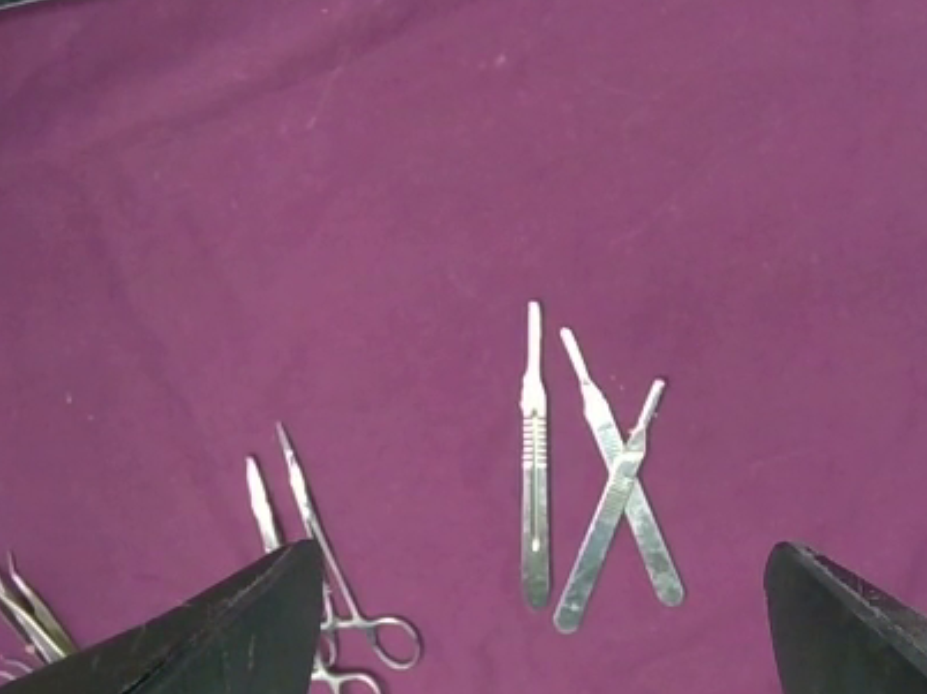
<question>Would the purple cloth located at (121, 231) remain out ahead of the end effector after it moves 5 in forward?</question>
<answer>Yes.</answer>
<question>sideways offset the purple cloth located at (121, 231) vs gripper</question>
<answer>6.5 in left.</answer>
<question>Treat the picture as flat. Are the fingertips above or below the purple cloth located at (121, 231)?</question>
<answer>Below.</answer>
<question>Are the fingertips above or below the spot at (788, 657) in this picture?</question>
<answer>Above.</answer>
